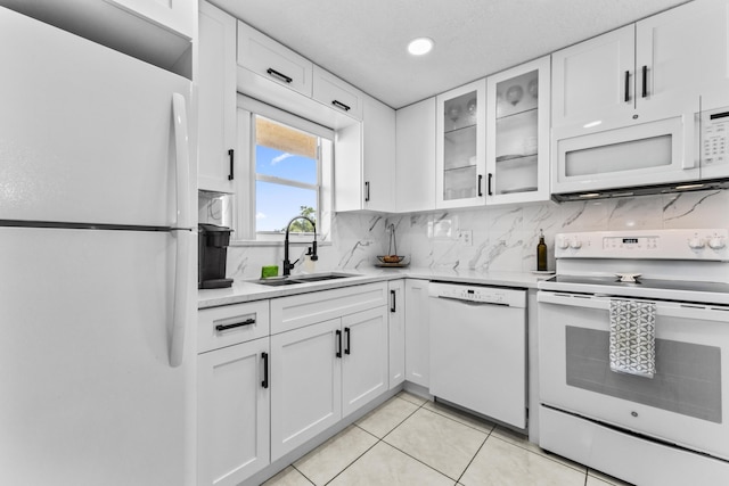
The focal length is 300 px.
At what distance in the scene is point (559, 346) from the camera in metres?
1.64

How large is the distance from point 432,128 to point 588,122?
3.68 ft

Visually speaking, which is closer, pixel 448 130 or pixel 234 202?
pixel 234 202

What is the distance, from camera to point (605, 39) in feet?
5.97

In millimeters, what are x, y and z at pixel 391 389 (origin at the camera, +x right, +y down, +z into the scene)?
(201, 1103, 2285)

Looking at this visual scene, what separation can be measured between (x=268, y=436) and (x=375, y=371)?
2.74ft

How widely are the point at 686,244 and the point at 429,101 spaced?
1956 mm

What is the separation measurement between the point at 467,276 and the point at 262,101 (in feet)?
6.23

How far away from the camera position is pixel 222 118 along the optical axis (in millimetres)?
1634

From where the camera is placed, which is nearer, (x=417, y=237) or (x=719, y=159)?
(x=719, y=159)

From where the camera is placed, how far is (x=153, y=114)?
35.2 inches

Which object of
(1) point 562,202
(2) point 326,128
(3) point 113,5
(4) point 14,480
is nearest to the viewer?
(4) point 14,480

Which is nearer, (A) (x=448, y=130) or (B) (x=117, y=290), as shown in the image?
(B) (x=117, y=290)

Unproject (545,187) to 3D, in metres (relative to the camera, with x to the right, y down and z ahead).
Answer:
(1.21, -0.37, 2.04)

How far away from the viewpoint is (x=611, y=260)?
6.13 ft

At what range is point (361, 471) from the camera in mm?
1560

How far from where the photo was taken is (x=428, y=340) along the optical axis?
221cm

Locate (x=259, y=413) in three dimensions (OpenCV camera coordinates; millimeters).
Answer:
(-491, 796, 1418)

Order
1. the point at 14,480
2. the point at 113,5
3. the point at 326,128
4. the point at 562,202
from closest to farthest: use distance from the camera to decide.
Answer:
1. the point at 14,480
2. the point at 113,5
3. the point at 562,202
4. the point at 326,128

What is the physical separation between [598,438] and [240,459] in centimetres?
172

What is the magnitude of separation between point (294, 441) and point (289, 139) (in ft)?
6.76

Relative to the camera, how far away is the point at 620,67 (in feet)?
5.82

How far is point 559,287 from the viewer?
164 cm
